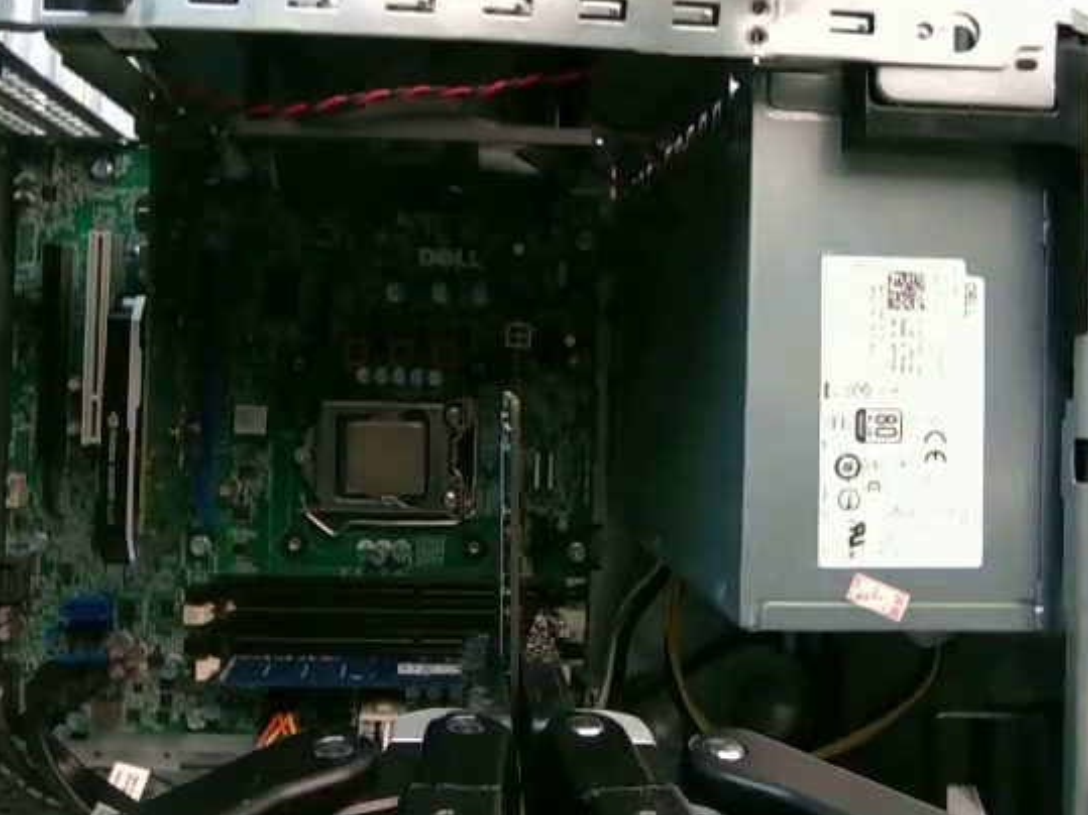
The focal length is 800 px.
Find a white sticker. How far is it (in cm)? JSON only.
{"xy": [903, 325], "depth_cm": 20.0}
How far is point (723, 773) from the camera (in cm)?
10.2
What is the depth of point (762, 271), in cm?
19.9
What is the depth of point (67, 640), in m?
0.327
